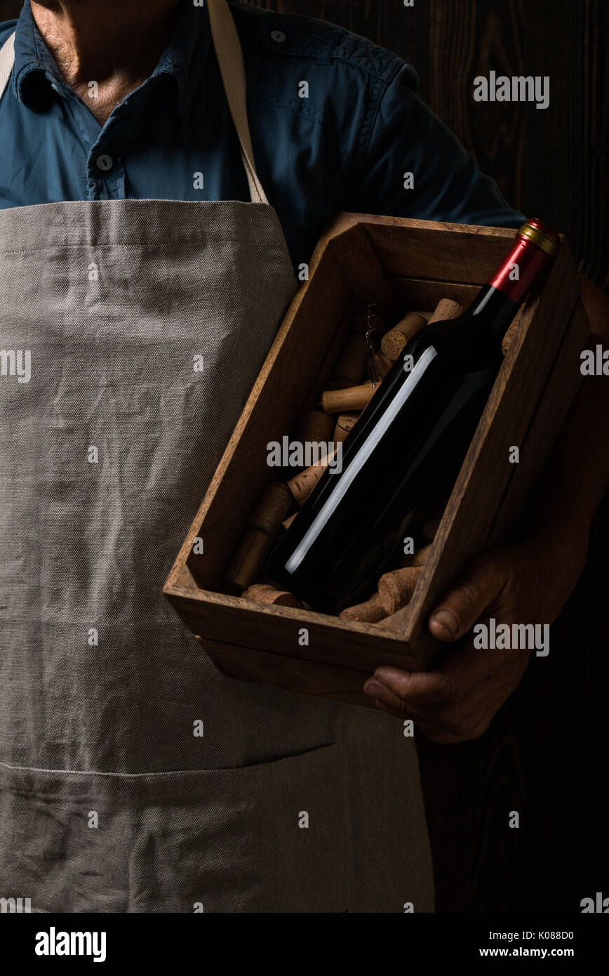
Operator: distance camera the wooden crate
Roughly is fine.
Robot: Maybe 910 mm.
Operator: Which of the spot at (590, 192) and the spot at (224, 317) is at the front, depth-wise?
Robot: That would be the spot at (224, 317).
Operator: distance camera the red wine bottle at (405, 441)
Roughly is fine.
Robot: 812 mm, roughly.
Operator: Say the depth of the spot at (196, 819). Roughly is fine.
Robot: Maybe 900 mm.
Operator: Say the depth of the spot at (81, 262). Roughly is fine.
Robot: Roughly 886 mm.
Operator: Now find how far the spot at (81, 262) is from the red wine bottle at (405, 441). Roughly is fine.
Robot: 272 mm
